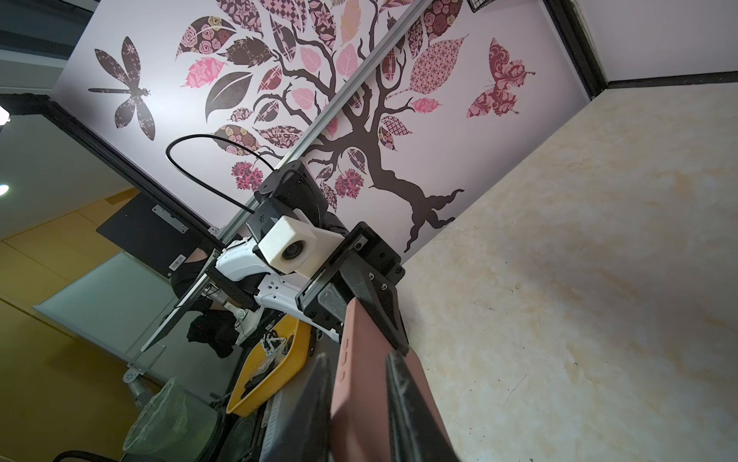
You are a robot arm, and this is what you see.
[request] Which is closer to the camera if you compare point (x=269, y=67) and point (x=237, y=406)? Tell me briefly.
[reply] Point (x=269, y=67) is closer to the camera.
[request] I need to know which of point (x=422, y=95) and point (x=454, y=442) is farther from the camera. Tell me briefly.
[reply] Point (x=422, y=95) is deeper.
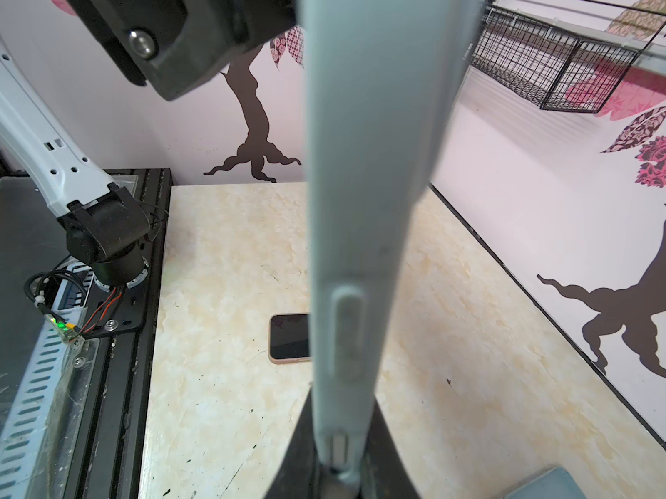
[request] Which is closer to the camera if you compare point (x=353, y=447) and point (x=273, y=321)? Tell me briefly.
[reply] Point (x=353, y=447) is closer to the camera.
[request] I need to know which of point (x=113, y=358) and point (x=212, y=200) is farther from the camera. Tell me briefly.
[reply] Point (x=212, y=200) is deeper.
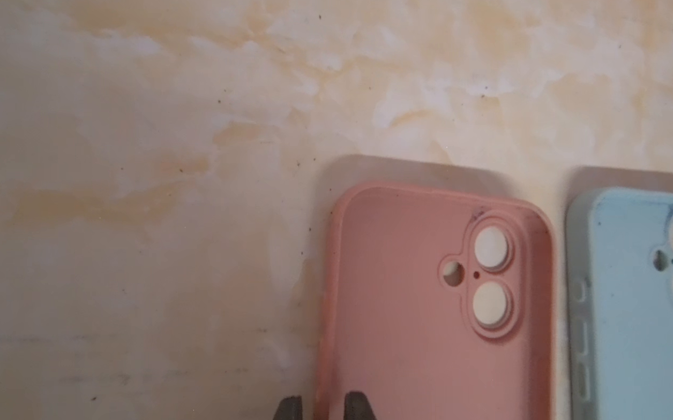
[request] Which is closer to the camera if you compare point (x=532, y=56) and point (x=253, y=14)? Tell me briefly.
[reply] Point (x=253, y=14) is closer to the camera.
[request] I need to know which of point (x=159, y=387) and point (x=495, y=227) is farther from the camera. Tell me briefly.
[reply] Point (x=495, y=227) is deeper.
